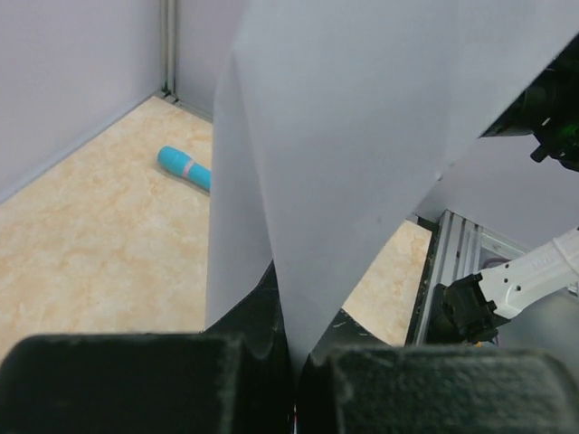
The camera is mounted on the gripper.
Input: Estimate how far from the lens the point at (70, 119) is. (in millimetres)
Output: The estimated depth of the point at (70, 119) from the camera is 730 millimetres.
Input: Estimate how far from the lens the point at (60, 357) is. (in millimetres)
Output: The estimated depth of the point at (60, 357) from the camera is 33 millimetres.
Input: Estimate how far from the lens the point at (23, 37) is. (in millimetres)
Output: The estimated depth of the point at (23, 37) from the camera is 569 millimetres.
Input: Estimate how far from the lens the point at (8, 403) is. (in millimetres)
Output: The estimated depth of the point at (8, 403) from the camera is 31 millimetres.
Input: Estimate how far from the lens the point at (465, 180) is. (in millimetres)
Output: The estimated depth of the point at (465, 180) from the camera is 825 millimetres.
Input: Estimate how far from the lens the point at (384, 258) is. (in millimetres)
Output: The estimated depth of the point at (384, 258) from the camera is 767 millimetres.
